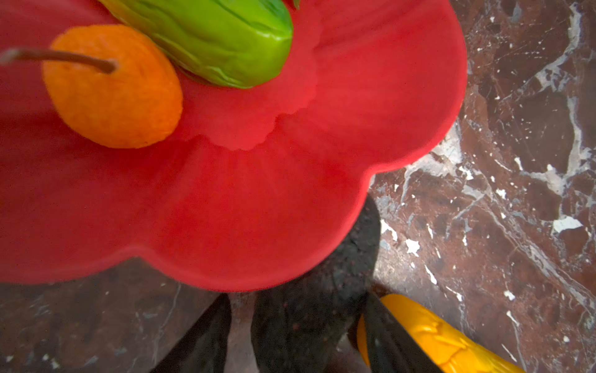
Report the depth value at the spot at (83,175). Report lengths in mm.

89

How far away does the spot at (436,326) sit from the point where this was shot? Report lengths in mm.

103

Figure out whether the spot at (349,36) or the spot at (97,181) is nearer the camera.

spot at (97,181)

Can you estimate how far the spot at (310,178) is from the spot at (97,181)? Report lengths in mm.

94

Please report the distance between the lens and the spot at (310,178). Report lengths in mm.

105

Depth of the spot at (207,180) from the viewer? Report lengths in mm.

107

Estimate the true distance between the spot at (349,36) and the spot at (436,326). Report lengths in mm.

158

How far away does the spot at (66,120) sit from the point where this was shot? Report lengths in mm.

87

